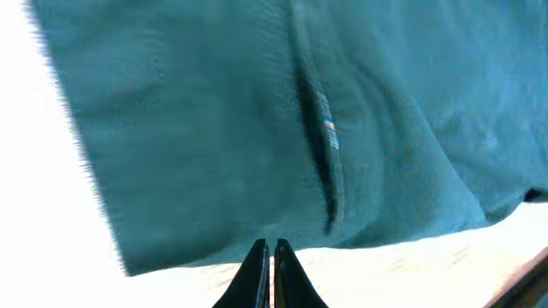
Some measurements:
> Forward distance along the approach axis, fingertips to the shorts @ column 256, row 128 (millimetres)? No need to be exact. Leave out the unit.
57
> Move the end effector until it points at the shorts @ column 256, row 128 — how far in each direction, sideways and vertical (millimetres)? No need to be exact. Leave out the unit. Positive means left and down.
8, -24
